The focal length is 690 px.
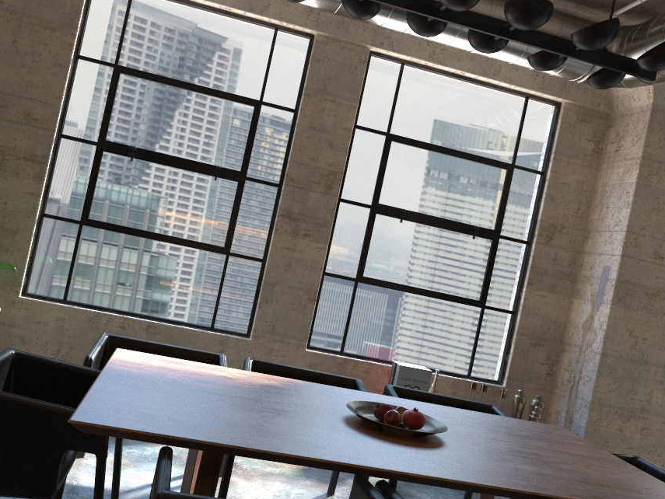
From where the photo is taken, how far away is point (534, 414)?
215 inches

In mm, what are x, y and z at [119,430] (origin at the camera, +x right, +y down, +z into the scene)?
(-652, 555, 2106)

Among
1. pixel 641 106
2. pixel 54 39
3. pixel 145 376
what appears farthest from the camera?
pixel 641 106

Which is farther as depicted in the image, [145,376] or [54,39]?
[54,39]

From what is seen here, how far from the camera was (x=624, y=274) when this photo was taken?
5536mm

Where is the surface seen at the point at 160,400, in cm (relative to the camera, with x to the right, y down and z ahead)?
(-63, 56, 253)

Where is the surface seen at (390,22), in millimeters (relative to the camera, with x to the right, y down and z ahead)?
(430, -1679, 5088)

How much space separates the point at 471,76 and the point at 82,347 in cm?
386

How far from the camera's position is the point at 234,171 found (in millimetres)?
5542

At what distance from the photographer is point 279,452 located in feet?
7.25

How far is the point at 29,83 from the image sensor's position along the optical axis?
16.9 feet

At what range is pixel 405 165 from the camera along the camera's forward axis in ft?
19.1

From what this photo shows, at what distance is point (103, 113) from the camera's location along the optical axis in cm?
533

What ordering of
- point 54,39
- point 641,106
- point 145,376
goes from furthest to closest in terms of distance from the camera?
point 641,106
point 54,39
point 145,376

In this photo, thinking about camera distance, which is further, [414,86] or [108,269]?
[414,86]

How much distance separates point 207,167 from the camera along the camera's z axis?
5.50 meters

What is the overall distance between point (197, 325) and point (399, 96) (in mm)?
2519

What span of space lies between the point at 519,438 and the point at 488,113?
344 centimetres

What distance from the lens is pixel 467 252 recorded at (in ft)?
19.5

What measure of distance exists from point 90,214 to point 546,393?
4117 mm

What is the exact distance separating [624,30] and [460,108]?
1.38 m

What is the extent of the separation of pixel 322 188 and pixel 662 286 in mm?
2861
